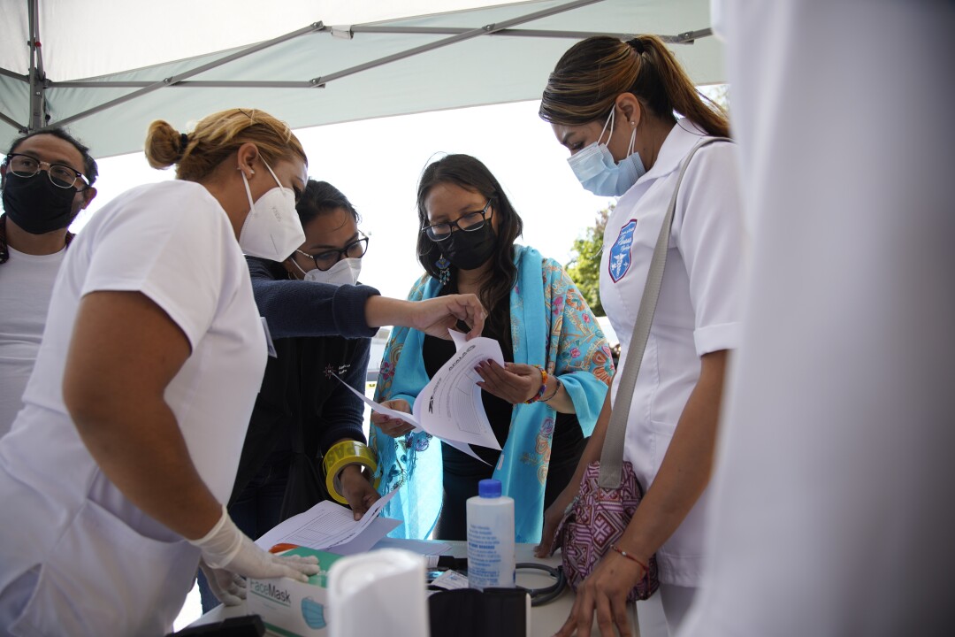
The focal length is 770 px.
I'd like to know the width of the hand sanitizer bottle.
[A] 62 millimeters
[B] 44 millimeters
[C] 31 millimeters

[A] 62 millimeters

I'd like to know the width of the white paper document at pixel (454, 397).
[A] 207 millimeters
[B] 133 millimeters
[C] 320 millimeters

[A] 207 millimeters

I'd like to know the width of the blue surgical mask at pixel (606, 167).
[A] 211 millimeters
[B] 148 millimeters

[B] 148 millimeters

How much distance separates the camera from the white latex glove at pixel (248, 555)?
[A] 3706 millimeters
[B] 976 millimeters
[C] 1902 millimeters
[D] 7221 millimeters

[B] 976 millimeters

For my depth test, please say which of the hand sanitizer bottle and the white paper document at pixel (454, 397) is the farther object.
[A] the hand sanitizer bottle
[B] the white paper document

[B] the white paper document

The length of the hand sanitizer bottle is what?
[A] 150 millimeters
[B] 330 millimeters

[A] 150 millimeters

